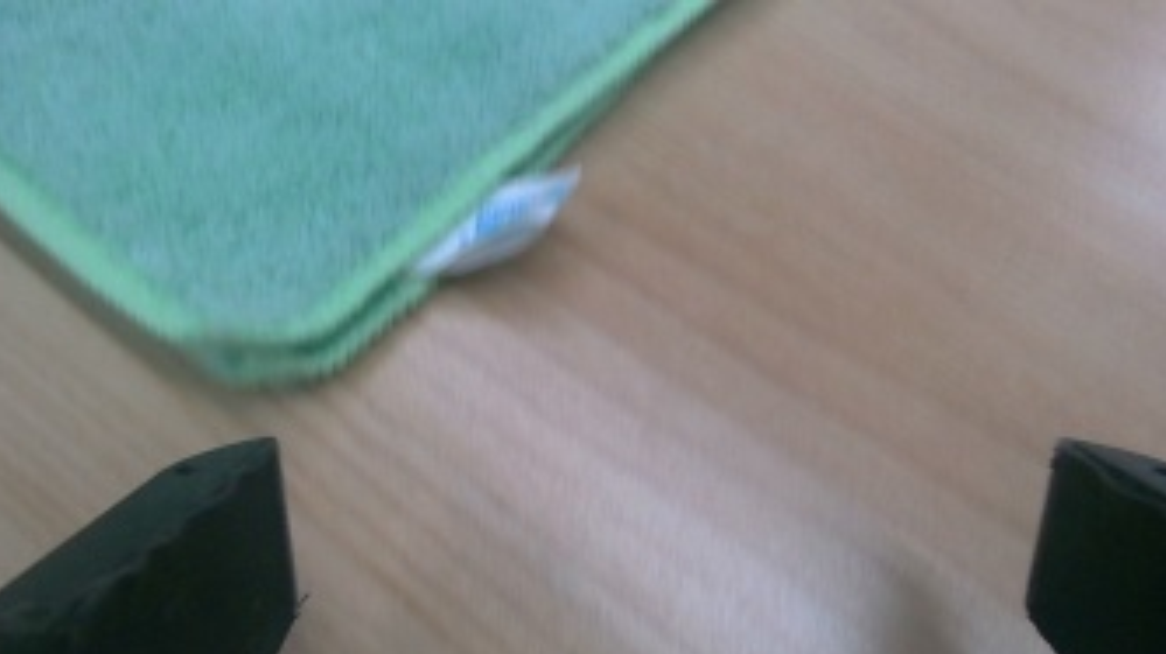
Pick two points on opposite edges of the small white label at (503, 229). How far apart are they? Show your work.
Actual size ≈ 1.0 cm
Endpoints: (483, 206), (520, 248)
Apparent size = √((520 - 483)² + (248 - 206)²) = 56 px
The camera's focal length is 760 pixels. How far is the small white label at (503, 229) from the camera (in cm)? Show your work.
Distance from the camera = focal length · actual size / apparent size = 760 · 1.0 / 56 = 13.6 cm
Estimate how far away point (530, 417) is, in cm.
12.6
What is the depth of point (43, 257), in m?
0.140
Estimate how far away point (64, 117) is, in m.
0.147
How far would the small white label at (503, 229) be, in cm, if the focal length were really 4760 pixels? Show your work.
Distance from the camera = focal length · actual size / apparent size = 4760 · 1.0 / 56 = 85.0 cm
